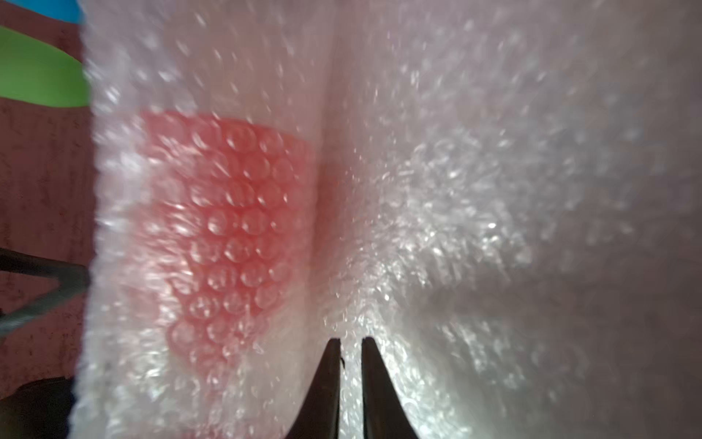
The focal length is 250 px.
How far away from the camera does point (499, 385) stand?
0.092m

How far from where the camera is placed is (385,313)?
0.395ft

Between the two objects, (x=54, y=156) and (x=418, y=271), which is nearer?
(x=418, y=271)

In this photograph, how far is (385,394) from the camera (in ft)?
0.224

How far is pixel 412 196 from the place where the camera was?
0.365ft

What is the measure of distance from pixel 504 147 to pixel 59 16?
1.676 ft

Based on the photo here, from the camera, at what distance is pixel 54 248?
0.477m

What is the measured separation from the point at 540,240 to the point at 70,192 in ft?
2.333

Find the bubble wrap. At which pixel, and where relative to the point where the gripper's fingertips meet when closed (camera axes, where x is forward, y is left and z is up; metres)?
(436, 228), offset (0.010, -0.038, 0.045)

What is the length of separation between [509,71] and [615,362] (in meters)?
0.096

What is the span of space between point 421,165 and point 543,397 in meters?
0.090

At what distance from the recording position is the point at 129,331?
3.66 inches

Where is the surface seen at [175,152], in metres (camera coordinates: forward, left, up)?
(0.081, 0.056, 0.019)

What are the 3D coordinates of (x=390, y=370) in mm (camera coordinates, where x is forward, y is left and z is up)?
(119, -21, -70)

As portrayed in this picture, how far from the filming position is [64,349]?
0.533 m

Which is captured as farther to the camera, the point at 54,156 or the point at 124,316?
the point at 54,156

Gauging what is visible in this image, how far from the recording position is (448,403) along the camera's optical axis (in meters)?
0.102

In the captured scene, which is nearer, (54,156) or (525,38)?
(525,38)

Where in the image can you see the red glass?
(235, 228)
